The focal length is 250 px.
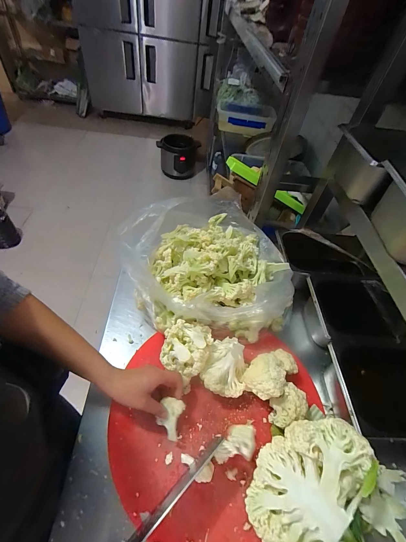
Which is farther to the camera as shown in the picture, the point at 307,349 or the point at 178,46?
the point at 178,46

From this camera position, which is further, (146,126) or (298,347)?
(146,126)

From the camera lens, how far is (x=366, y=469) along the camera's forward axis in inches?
13.64

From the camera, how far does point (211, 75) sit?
2.050 meters

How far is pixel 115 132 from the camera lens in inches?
92.39

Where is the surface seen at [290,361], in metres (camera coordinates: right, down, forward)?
(0.176, 0.183, 0.508)

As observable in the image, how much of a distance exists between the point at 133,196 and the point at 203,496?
98.15 inches

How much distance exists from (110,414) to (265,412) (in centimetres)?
29.1

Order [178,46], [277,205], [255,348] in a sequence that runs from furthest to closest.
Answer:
[178,46] → [277,205] → [255,348]

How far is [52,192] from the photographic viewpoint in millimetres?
2400

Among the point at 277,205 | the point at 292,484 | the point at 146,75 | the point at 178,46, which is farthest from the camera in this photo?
the point at 146,75

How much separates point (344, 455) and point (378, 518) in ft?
0.552

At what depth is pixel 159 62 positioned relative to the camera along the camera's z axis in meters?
2.079

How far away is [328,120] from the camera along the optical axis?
103.7 centimetres

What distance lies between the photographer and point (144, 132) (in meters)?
2.374

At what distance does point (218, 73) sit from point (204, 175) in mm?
859

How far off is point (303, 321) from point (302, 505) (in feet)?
1.262

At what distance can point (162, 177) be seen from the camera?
7.877ft

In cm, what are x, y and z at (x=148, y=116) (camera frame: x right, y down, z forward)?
(-54.0, -153.0, 250.1)

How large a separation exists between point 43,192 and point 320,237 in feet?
8.354

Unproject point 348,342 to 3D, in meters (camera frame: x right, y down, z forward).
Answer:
(0.298, 0.146, 0.516)

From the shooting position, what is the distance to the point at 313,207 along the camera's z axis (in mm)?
748

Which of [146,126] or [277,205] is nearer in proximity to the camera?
[277,205]
